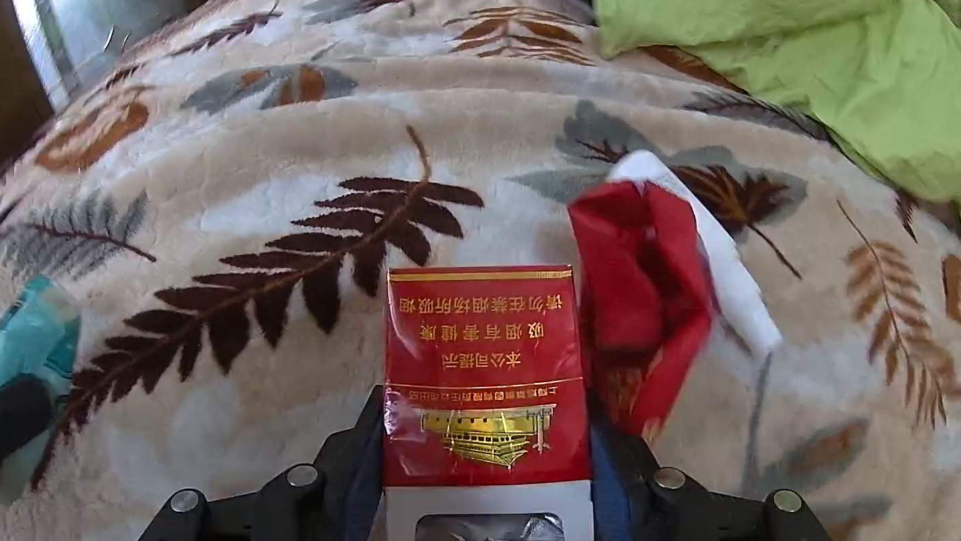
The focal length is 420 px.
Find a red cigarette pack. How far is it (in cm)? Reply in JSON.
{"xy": [487, 380], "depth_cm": 10.3}
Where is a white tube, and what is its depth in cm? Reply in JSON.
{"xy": [720, 258], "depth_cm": 14.1}
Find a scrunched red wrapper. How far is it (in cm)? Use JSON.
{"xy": [646, 306], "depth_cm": 11.5}
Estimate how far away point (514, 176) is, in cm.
18.4
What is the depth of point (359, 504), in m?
0.077
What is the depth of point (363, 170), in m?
0.179
